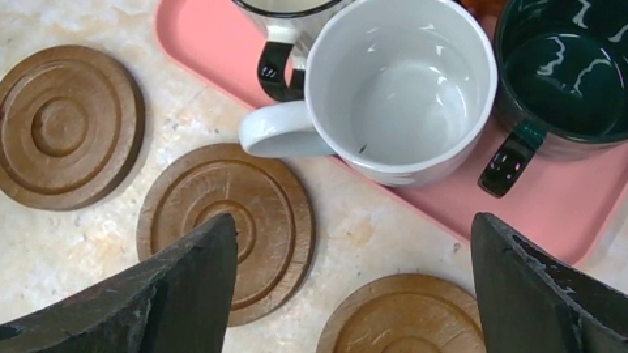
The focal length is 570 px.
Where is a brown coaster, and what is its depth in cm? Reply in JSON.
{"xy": [216, 182], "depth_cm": 34.6}
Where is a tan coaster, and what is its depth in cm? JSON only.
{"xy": [65, 107], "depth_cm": 36.7}
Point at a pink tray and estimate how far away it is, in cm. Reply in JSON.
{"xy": [562, 201], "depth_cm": 32.5}
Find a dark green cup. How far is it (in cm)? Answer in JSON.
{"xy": [597, 49], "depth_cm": 32.4}
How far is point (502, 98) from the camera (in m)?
0.27
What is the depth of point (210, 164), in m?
0.35
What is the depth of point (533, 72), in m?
0.33
